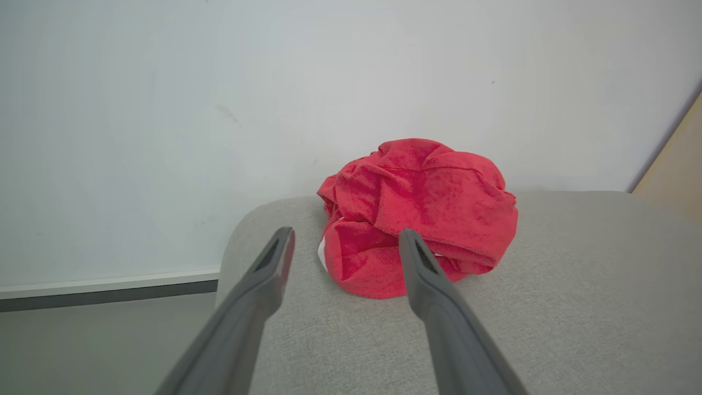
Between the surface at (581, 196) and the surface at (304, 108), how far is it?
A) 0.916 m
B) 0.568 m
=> B
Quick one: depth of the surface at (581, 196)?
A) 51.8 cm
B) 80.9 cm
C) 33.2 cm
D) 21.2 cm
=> A
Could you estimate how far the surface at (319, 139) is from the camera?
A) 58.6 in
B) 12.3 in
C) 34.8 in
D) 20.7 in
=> D
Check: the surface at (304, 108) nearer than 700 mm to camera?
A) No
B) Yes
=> B
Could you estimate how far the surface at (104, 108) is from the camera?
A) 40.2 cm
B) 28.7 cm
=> A
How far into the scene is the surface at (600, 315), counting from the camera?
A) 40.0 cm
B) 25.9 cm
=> B
